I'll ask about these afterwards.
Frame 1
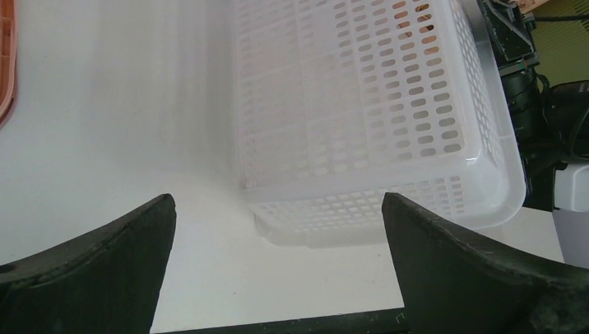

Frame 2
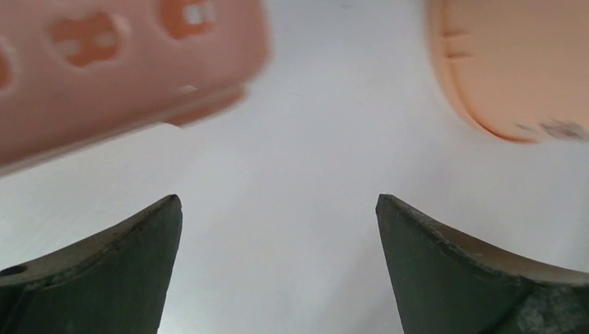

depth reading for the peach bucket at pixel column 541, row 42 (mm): 227
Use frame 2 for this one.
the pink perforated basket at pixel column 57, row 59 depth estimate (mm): 201
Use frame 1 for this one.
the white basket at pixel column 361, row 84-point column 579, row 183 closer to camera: white basket at pixel column 361, row 84
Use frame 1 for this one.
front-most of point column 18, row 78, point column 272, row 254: point column 18, row 78
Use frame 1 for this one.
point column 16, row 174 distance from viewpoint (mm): 297
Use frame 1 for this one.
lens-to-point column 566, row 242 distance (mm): 777
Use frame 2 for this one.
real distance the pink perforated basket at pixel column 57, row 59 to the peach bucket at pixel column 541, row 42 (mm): 299
